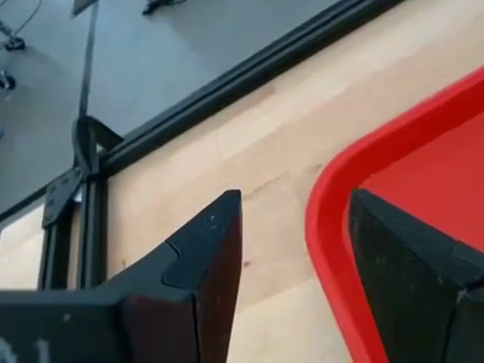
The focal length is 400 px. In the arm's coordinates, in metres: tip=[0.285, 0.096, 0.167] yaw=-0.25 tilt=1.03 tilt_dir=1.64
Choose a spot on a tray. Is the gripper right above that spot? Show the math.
Tray: pixel (477, 162)
Spot straight below the gripper: (412, 329)
Offset right in the picture ≈ 0.065 m
Offset up in the picture ≈ 0.101 m
Picture right, in the arm's axes = (cos(yaw), sin(yaw)) = (cos(-0.25), sin(-0.25)) = (0.969, -0.247)
Picture up, in the arm's axes = (-sin(yaw), cos(yaw)) = (0.247, 0.969)
Move = offset right · picture right + offset up · picture up = 0.065 · (0.969, -0.247) + 0.101 · (0.247, 0.969) = (0.088, 0.082) m
New position = tip + move = (0.285, 0.096) + (0.088, 0.082) = (0.373, 0.178) m
Length of the move = √(0.088² + 0.082²) = 0.120 m
Lined up (within 0.02 m)? 0.120 ≥ 0.02, so no
